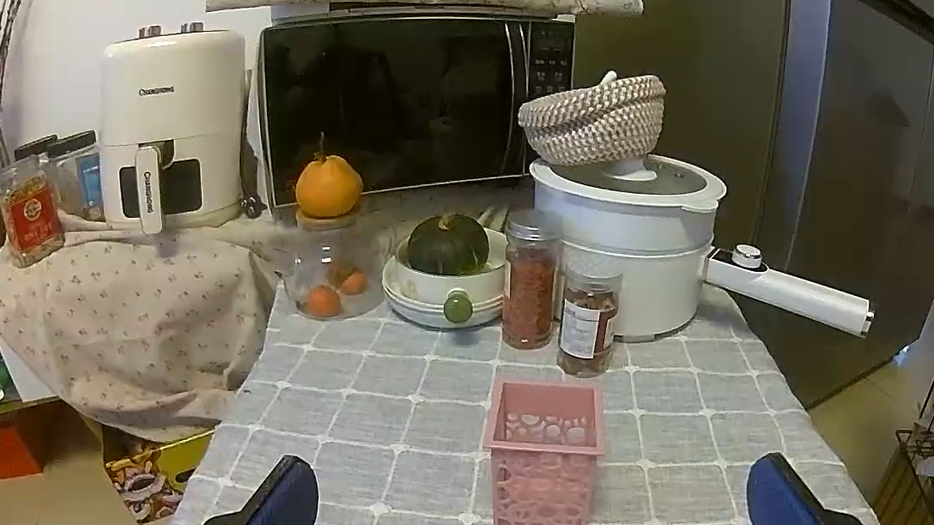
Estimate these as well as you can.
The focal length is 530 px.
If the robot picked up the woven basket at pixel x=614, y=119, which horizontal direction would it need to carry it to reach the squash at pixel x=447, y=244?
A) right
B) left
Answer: B) left
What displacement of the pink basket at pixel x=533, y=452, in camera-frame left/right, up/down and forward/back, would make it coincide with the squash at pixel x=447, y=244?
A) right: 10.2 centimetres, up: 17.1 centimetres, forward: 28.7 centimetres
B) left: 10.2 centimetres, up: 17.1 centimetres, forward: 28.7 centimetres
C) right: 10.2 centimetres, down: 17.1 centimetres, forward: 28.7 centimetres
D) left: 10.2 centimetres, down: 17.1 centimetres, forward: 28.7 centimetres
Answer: B) left: 10.2 centimetres, up: 17.1 centimetres, forward: 28.7 centimetres
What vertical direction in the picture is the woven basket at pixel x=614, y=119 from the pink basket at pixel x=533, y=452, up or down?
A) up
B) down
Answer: A) up
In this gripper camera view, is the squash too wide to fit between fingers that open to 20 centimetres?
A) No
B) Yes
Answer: A) No
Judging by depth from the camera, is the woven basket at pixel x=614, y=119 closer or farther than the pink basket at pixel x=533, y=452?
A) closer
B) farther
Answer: B) farther
